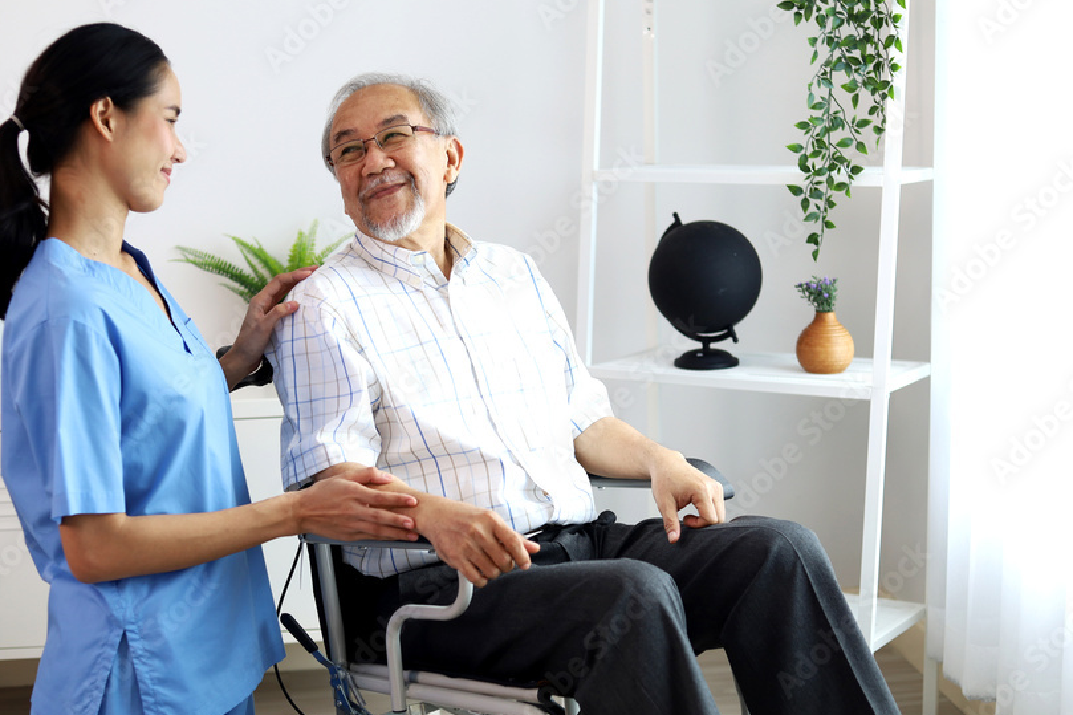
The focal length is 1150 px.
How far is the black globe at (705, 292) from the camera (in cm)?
232.8
